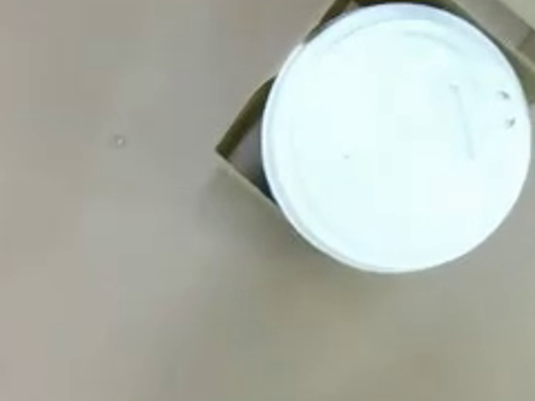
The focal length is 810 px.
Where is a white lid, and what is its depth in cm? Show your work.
Pixel: (400, 114)
Opposite edges: (261, 138), (531, 138)
Size in pixels = 531 − 261 = 270 px
Real size ≈ 9.2 cm
Depth = focal length × real size ÷ size in pixels = 810 × 9.2 ÷ 270 = 27.6 cm
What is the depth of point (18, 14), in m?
0.421
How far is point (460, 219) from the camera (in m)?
0.271
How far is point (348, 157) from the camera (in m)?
0.267
